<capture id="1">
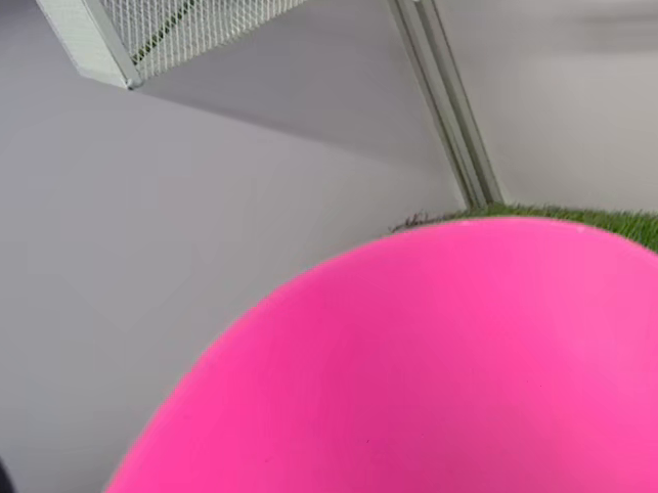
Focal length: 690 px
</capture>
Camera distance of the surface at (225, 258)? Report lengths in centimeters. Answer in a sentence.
Its depth is about 65.9 cm.
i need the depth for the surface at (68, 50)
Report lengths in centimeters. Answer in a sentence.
I'd say 56.8 cm.
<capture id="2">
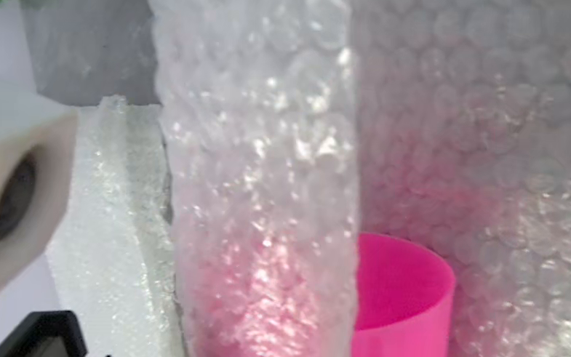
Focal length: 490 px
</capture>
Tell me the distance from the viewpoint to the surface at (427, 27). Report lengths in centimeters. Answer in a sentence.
It's roughly 16.6 cm from the lens.
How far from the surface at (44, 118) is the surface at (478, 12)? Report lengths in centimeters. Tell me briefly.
12.2 cm or so.
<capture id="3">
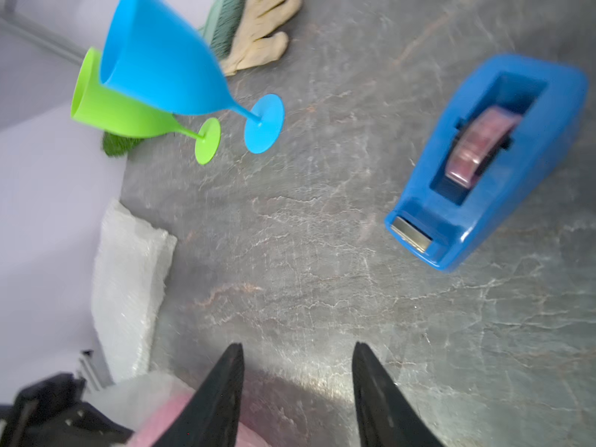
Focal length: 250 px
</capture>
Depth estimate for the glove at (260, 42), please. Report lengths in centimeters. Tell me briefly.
Maybe 34.1 cm.
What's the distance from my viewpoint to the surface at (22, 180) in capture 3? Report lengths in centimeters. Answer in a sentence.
I'd say 57.7 cm.
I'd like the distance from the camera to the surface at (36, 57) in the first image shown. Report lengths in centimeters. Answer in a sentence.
I'd estimate 58.4 cm.
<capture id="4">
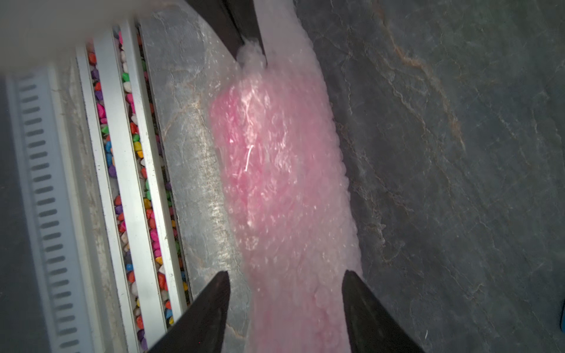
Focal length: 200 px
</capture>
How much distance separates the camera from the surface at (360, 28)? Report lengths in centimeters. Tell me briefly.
20.6 cm from the camera.
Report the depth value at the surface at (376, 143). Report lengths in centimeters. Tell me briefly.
Estimated at 20.2 cm.
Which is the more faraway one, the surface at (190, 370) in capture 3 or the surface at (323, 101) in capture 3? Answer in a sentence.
It's the surface at (190, 370) in capture 3.
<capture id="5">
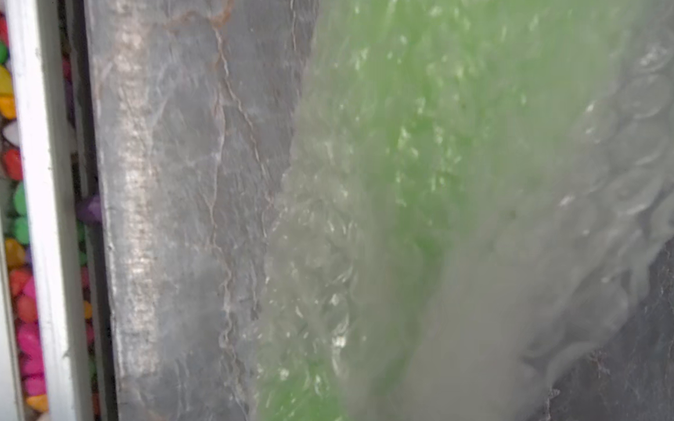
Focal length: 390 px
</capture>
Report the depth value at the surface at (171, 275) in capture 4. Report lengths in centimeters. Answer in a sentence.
I'd estimate 19.4 cm.
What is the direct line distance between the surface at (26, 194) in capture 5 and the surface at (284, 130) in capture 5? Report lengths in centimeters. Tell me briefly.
~9.2 cm
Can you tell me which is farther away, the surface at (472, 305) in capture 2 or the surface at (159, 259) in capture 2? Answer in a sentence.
The surface at (159, 259) in capture 2 is deeper.
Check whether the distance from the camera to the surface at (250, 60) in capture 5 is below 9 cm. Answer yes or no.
no
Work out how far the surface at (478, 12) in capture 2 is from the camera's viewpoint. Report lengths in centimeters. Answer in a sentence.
It's about 15.1 cm away.
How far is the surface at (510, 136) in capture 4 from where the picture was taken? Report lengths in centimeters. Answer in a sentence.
It's roughly 20.5 cm from the lens.
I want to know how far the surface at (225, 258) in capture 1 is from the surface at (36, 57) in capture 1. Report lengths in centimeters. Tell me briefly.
~19.6 cm
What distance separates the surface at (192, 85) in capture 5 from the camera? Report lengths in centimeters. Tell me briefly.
Depth: 15.3 cm.
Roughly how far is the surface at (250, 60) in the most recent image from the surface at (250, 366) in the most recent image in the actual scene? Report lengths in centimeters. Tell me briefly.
~11.3 cm
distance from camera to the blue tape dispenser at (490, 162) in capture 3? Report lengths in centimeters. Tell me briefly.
13.6 cm.
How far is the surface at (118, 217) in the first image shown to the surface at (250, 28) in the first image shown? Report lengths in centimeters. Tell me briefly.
Roughly 20.5 cm.
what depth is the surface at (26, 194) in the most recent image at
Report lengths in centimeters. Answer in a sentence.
I'd say 15.5 cm.
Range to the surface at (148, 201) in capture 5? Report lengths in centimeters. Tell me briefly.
Around 15.5 cm.
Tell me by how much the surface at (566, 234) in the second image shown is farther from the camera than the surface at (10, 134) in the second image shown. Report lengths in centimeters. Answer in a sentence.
The surface at (566, 234) in the second image shown is farther by 5.1 cm.
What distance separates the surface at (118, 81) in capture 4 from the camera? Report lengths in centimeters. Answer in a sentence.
Its depth is about 20.1 cm.
